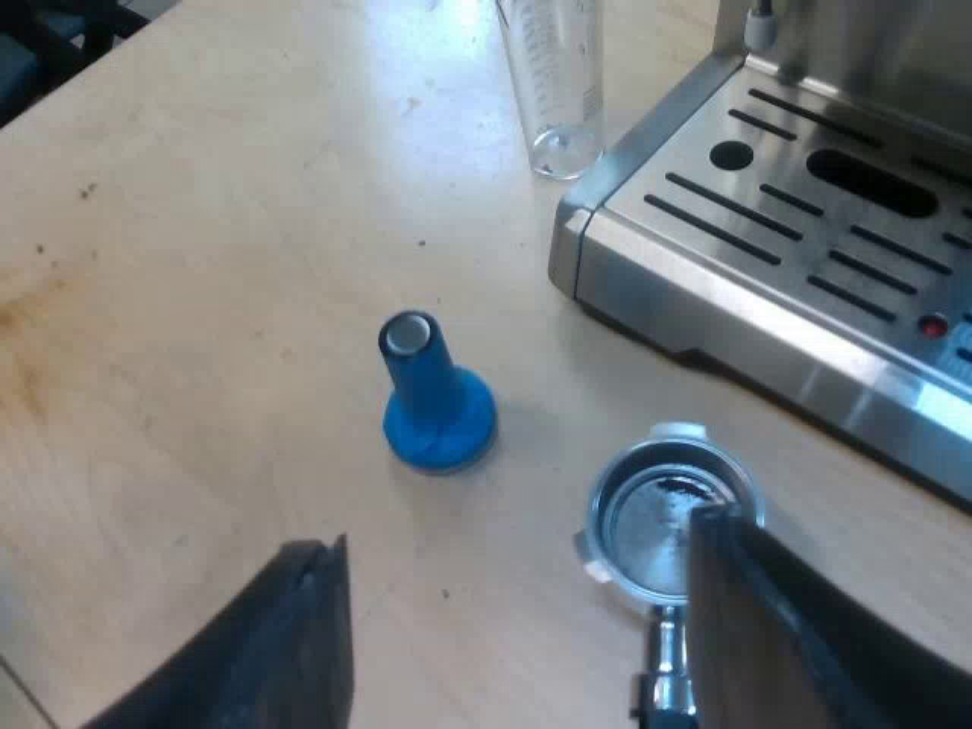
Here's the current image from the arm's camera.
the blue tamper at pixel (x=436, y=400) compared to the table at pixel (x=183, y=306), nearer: blue tamper
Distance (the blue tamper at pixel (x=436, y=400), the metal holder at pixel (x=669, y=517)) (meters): 0.106
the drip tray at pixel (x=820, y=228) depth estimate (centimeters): 37.8
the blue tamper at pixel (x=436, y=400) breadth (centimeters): 4.4
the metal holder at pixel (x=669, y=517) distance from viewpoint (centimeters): 33.0
